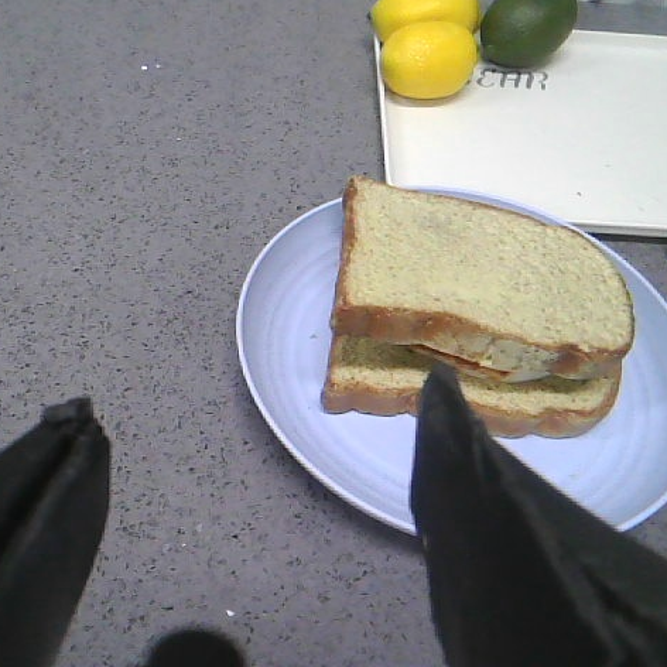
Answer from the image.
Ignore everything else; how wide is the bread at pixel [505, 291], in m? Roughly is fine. Roughly 0.14 m
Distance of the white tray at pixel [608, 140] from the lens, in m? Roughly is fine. Roughly 0.52 m
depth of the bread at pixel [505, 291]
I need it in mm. Roughly 322 mm
